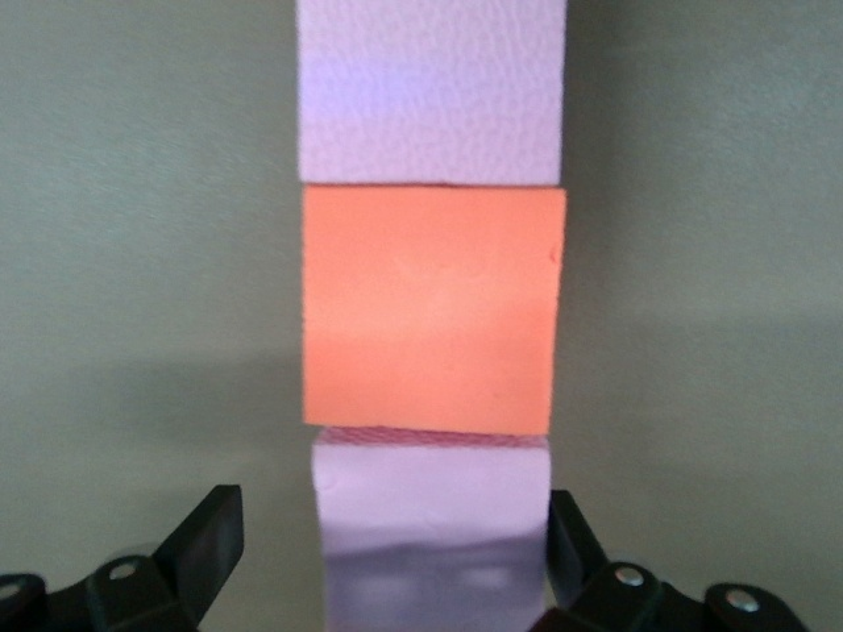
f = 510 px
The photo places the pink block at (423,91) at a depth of 112 millimeters.
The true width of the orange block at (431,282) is 60 millimeters.
